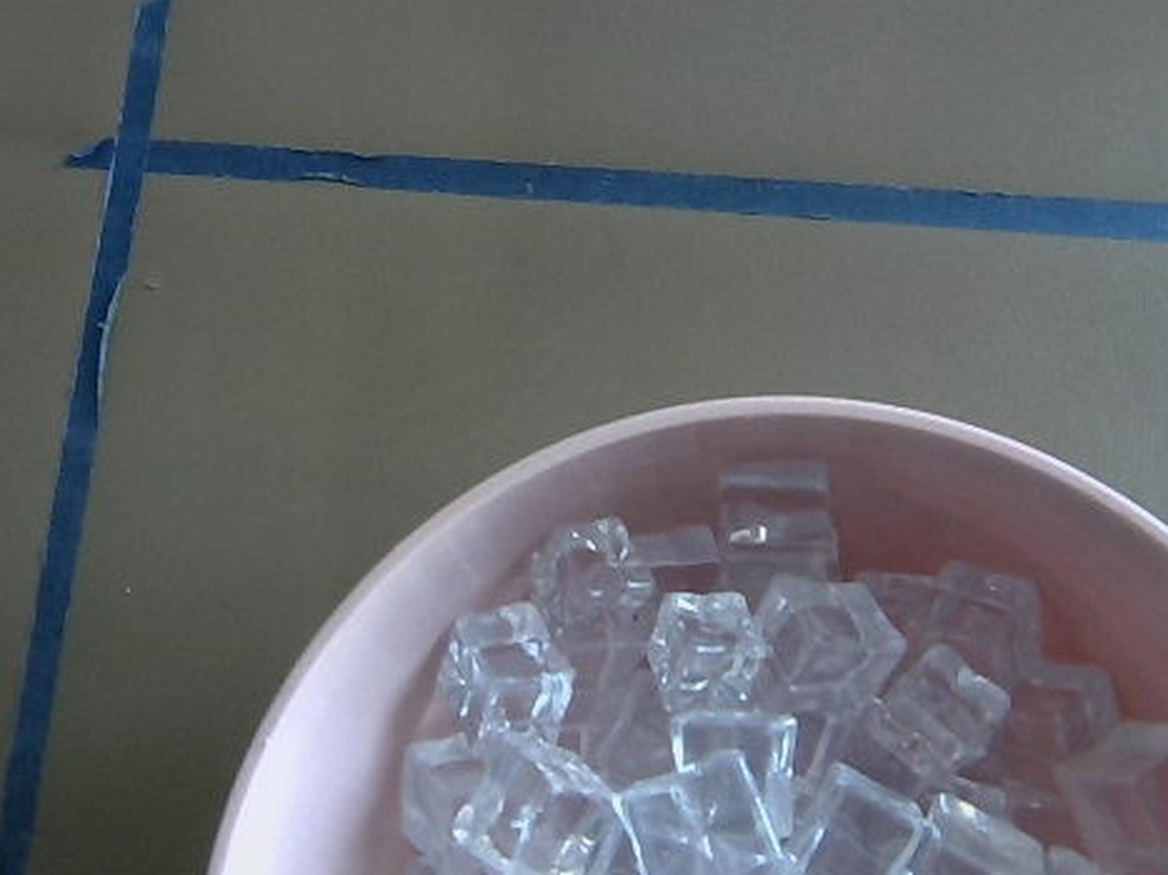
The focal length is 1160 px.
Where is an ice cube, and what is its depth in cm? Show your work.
Pixel: (704, 653)
Opposite edges: (649, 652), (764, 652)
Size in pixels = 764 − 649 = 115 px
Physical size ≈ 2.4 cm
Distance = focal length × physical size / size in pixels = 1160 × 2.4 / 115 = 24.2 cm
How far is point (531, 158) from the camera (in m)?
0.32
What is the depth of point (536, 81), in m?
0.32
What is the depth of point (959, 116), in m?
0.31
